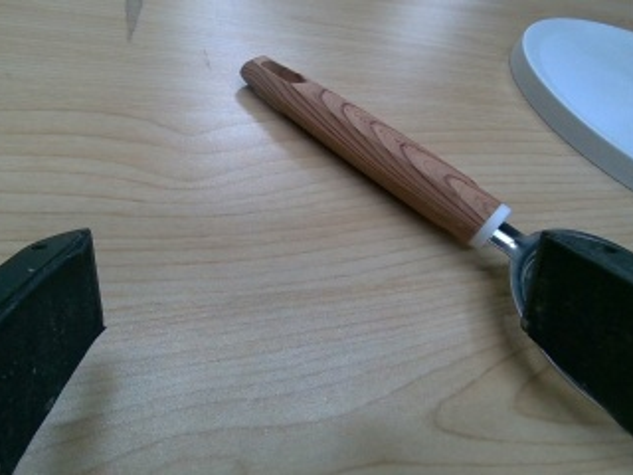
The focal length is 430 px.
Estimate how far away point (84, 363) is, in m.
0.106
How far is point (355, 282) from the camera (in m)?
0.138
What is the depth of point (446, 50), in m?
0.260
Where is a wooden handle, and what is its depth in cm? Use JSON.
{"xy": [396, 163], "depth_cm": 15.6}
